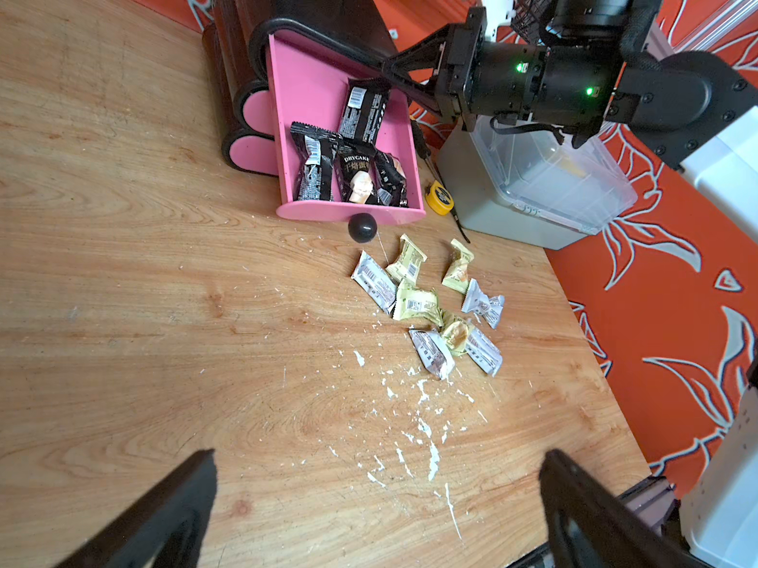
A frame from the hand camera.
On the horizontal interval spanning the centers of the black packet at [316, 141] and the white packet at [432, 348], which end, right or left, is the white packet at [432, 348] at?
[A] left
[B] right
B
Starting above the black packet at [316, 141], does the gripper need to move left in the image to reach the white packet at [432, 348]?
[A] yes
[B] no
B
